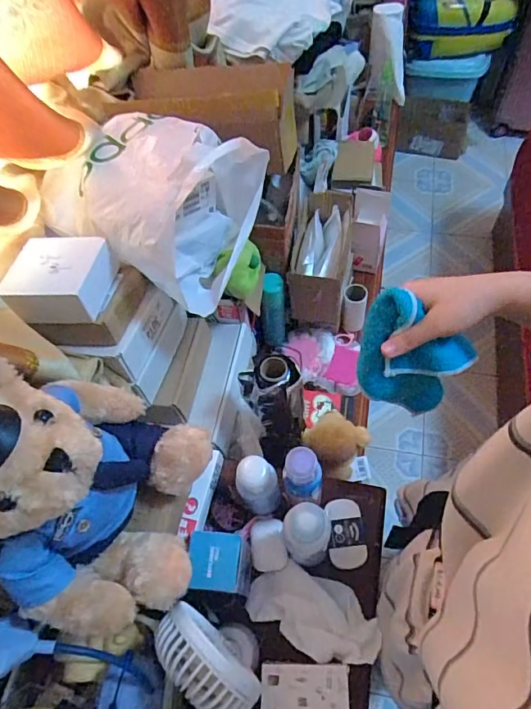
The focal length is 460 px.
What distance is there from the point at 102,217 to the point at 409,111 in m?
1.681

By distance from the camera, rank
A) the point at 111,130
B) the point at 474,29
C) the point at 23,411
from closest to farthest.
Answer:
the point at 23,411 → the point at 111,130 → the point at 474,29

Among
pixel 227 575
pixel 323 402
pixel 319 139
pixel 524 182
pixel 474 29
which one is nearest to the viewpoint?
pixel 227 575

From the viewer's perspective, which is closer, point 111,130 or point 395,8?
point 111,130

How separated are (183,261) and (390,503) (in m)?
1.018

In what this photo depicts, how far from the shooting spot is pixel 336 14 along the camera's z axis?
1147 millimetres

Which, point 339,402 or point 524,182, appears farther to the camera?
point 524,182

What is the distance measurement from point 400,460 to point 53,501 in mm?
1246

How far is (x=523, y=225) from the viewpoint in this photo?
1263 millimetres

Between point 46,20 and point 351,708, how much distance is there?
803 mm

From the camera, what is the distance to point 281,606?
535mm

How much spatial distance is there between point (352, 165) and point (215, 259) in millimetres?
650

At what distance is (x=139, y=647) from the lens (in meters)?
0.459

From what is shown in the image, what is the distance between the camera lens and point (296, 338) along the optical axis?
923 mm

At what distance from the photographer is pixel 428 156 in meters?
2.057

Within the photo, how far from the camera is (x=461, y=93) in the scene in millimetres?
1899

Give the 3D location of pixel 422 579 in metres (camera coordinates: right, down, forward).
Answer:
(0.142, 0.203, 0.414)

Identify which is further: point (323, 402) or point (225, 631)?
point (323, 402)

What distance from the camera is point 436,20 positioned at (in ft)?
5.545

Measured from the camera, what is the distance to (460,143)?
6.778 ft

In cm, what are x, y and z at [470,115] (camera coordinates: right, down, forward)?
(89.7, -104.2, 198.7)

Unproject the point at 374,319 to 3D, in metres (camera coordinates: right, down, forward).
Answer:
(0.101, -0.032, 0.422)

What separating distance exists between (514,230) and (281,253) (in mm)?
870
